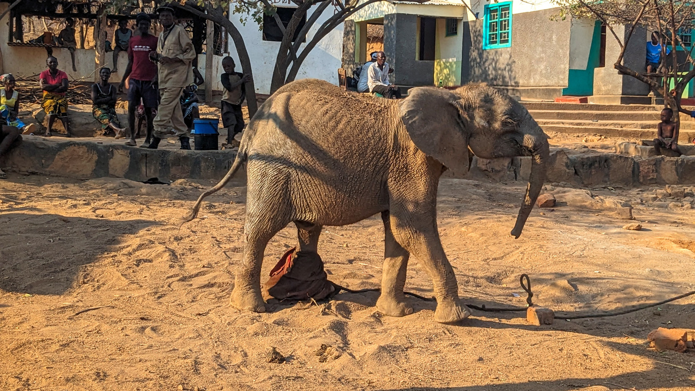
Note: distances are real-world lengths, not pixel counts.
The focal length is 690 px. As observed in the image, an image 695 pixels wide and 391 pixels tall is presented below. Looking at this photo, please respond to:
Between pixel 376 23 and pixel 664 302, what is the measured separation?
22.8 metres

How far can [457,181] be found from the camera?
10867mm

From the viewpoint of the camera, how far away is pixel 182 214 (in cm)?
782

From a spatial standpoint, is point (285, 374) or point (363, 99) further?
point (363, 99)

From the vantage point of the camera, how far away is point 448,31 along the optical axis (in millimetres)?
24172

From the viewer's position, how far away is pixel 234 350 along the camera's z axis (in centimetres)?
436

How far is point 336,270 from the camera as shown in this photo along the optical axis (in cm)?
633

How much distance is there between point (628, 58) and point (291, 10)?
33.3 feet

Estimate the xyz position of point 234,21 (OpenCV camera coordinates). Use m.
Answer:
(-3.43, -5.29, 20.80)

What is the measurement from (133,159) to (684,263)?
284 inches

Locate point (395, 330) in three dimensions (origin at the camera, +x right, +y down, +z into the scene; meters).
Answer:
(0.34, 0.95, 4.85)

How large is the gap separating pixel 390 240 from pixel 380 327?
0.68 m

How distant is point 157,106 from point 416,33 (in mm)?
14275

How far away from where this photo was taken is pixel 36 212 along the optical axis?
7375mm

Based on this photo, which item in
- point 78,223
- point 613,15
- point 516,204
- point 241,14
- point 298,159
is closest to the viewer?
point 298,159

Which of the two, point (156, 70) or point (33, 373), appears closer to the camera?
point (33, 373)

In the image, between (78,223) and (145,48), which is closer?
(78,223)

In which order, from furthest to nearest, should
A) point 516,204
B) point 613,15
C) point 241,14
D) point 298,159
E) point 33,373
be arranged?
1. point 241,14
2. point 613,15
3. point 516,204
4. point 298,159
5. point 33,373

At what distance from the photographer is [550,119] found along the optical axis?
16938 mm

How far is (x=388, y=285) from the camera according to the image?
5184 millimetres

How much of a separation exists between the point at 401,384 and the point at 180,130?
7.60 meters

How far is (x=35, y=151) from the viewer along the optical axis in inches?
383

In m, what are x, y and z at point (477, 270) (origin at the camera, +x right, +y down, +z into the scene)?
(1.28, 0.73, 6.71)
